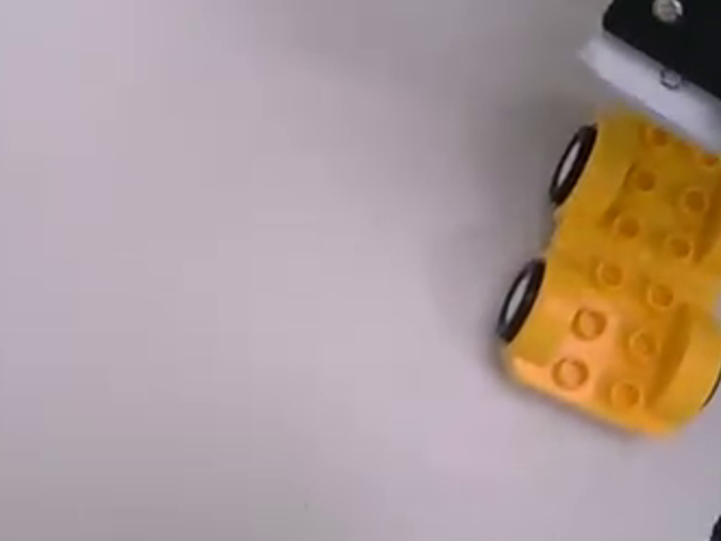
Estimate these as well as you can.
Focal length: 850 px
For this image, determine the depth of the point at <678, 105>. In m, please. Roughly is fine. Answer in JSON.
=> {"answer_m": 0.19}
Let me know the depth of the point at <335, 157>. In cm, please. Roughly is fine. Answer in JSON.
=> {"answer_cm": 28}
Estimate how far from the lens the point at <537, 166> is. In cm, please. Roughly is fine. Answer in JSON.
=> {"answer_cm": 29}
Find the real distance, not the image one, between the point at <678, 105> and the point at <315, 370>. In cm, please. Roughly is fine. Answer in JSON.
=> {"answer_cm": 14}
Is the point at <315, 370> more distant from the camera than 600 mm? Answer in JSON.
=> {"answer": false}
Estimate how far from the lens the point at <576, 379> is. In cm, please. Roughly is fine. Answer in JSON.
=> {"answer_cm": 26}
